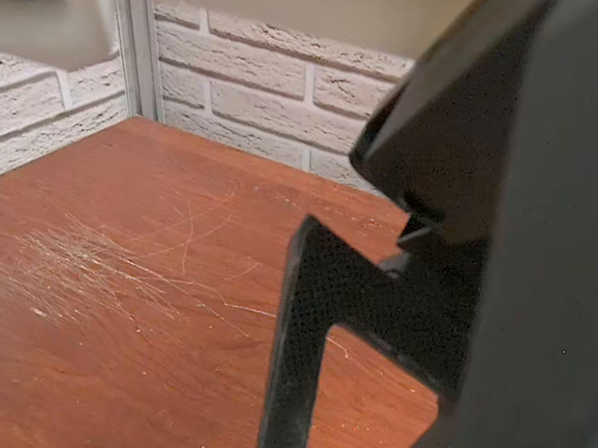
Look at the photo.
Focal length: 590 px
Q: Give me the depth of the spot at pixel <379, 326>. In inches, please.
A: 5.0
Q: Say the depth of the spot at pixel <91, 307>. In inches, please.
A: 19.3
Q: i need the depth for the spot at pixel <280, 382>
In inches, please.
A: 4.7
